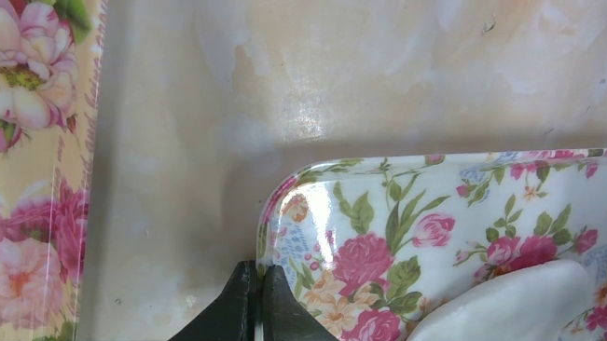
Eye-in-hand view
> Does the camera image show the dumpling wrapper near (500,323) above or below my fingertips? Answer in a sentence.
In the camera image, the dumpling wrapper near (500,323) is below the fingertips.
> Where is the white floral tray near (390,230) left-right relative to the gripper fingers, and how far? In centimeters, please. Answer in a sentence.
The left/right gap between the gripper fingers and the white floral tray near (390,230) measures 5.2 centimeters right.
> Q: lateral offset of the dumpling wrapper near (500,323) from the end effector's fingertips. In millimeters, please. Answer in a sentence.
Seen from the wrist camera, the dumpling wrapper near (500,323) is offset from the fingertips by 114 millimeters right.
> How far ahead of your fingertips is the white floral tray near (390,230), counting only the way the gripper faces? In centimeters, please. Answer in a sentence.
The white floral tray near (390,230) lies ahead of the gripper tips, along the gripper axis, by 2.0 centimeters.
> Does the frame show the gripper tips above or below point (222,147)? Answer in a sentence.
The gripper tips appear below point (222,147) in the frame.
